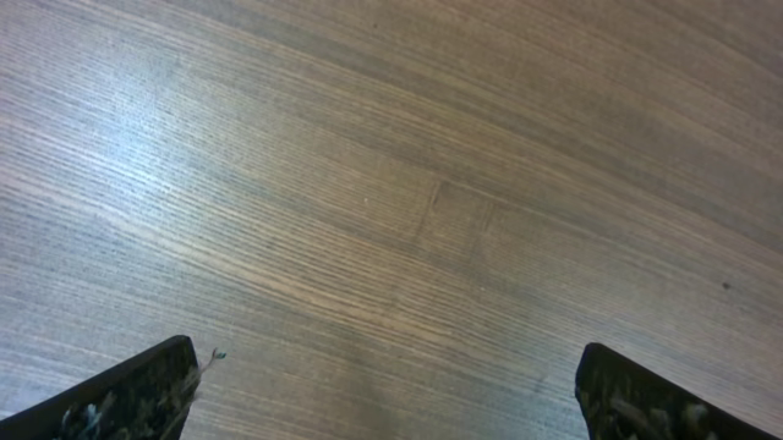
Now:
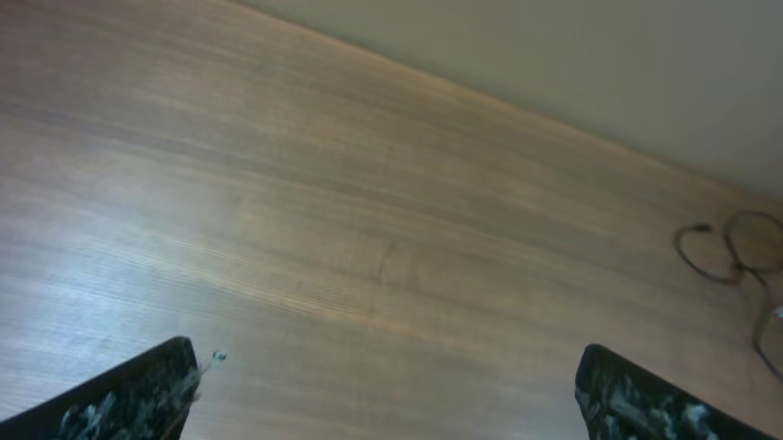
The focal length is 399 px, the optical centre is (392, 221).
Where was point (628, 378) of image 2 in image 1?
on the gripper
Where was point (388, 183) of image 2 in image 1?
[455, 65]
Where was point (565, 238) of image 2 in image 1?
[752, 201]
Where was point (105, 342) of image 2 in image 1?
out of view
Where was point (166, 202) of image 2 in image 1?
[35, 64]
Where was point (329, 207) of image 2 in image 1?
[341, 101]
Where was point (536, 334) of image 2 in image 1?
[664, 365]
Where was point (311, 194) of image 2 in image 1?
[309, 74]
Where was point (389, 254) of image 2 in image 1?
[438, 203]
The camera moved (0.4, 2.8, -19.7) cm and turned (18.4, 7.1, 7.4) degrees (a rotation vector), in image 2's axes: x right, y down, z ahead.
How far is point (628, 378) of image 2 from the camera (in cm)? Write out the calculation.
In image 1: it moves with the camera, so can't triangulate
Depth by eye ≈ 7.7 cm
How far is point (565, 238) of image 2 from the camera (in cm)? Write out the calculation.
In image 1: (752, 201)
Lens distortion: small
With the camera's turn undone = (752, 201) rotated by (-18.4, -7.1, -7.4) degrees = (679, 287)
Shift in x = 679 - 565 = 114 px
Pixels from centre = 679 - 392 = 287 px
Depth = (focal length × move right - pixels from centre × move ahead) / shift = (399 × 0.4 - 287 × (-19.7)) / 114 = (159.6 - (-5653.9)) / 114 = 5813.5 / 114 = 51.0 cm
